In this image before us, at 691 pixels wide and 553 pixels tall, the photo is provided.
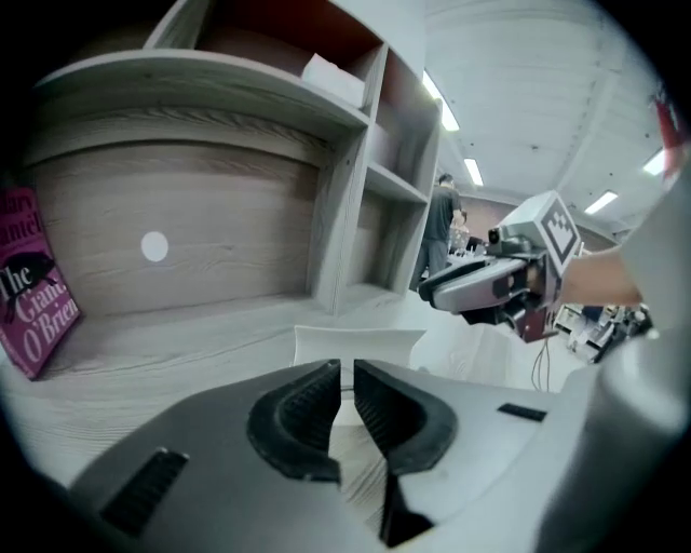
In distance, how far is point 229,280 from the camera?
273 millimetres

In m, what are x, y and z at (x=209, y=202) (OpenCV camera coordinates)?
(-0.226, -0.123, 0.209)

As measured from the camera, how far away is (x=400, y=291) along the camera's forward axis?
0.481m

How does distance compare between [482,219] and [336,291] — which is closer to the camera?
[336,291]

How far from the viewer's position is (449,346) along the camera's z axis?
0.270 m

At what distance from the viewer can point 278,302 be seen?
31.3 cm

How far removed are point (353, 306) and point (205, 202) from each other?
1.142 ft

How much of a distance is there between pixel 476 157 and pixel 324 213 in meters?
3.756

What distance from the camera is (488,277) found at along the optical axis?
11.6 cm

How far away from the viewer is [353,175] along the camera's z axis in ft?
0.778

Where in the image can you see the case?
[356,344]

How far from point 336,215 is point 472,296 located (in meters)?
0.240

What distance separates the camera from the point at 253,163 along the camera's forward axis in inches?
8.93

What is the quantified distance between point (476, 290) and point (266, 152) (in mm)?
365

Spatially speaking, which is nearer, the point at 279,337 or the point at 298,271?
the point at 279,337

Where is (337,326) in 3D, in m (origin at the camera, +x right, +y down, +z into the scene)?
(-0.016, 0.089, 0.280)

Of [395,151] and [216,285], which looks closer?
[216,285]

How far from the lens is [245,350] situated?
0.616 feet
